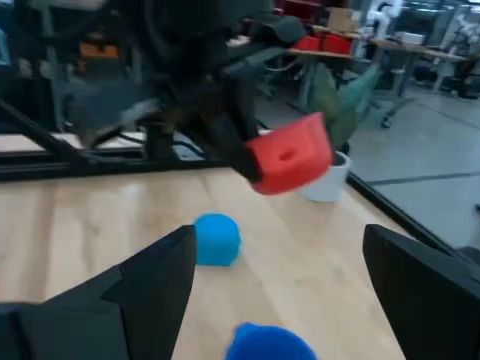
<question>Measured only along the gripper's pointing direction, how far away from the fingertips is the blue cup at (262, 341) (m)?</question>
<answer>0.121m</answer>
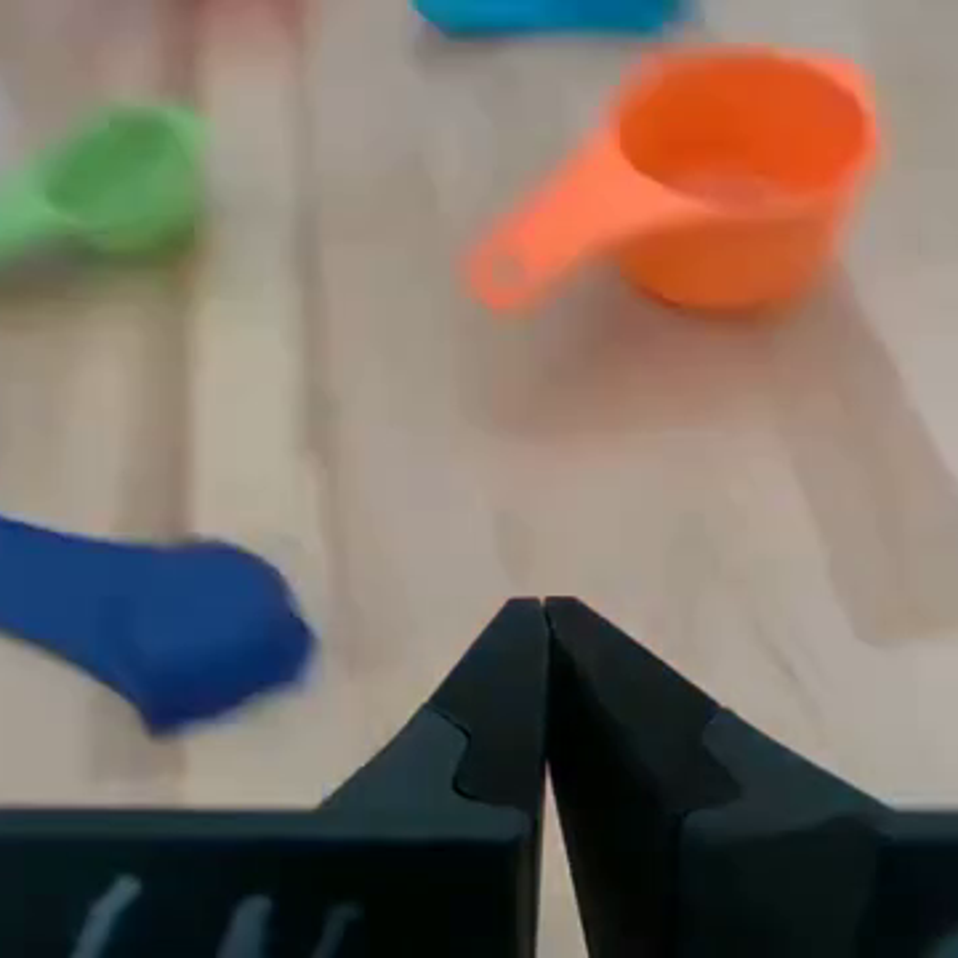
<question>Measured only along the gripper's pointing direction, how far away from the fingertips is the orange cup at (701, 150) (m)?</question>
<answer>0.225m</answer>
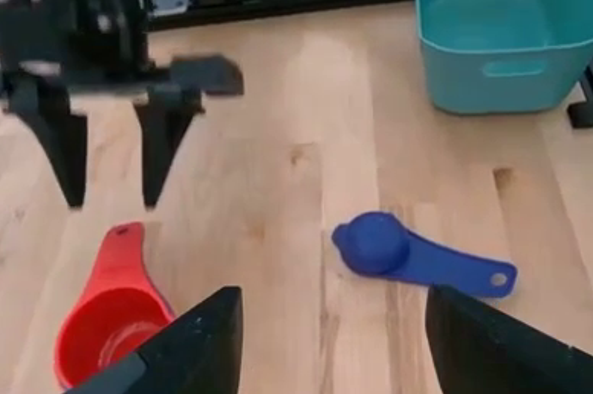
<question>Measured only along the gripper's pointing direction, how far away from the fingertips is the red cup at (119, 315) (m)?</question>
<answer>0.208m</answer>
